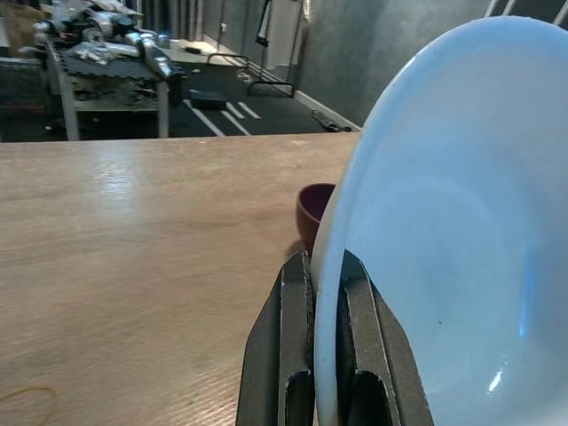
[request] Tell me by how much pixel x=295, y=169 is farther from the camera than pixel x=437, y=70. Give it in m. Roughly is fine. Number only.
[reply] 0.51
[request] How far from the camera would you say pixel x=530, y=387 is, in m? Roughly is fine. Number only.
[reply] 0.14
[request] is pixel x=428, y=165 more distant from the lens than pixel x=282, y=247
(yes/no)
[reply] No
